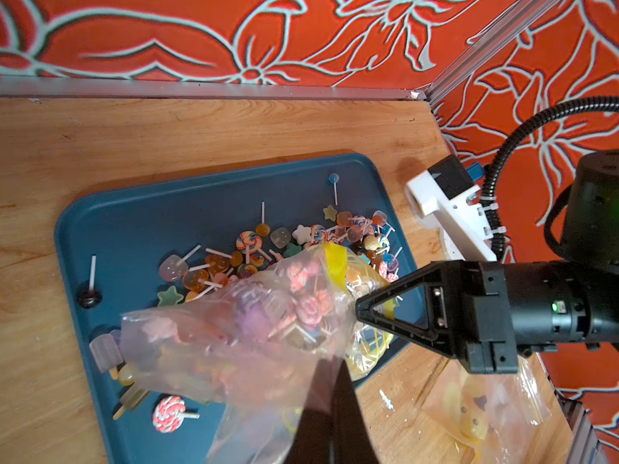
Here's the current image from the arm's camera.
Query: Give the depth of the spot at <353, 440> relative to the camera. In cm, please.
Result: 6.2 centimeters.
Query: In this picture, how far from the camera is the spot at <319, 239> (cm)?
Result: Around 33.2 centimeters.
Query: Camera-wise, the spot at <109, 84> or the tray @ <132, 225>, which is closer?
Result: The tray @ <132, 225> is the nearer one.
Query: Can you see whether the spot at <538, 333> or the spot at <416, 427> is farther from the camera?
Result: That's the spot at <416, 427>.
Query: Depth check: which is nearer the camera, the spot at <46, 393> or the spot at <202, 132>?
Result: The spot at <46, 393> is the nearer one.
